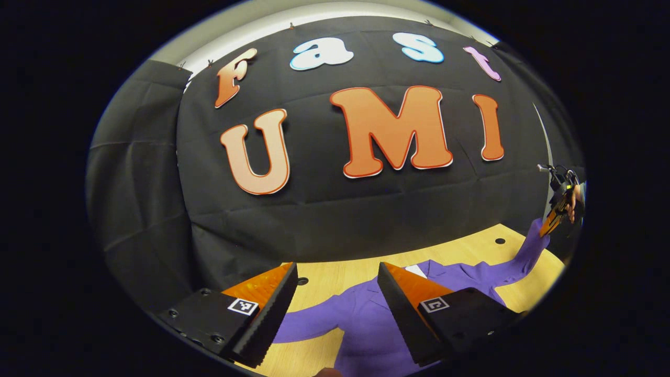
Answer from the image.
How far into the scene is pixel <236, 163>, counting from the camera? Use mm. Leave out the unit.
586
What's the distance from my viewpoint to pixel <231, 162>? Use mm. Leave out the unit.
586
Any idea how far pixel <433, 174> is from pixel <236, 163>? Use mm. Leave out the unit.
747
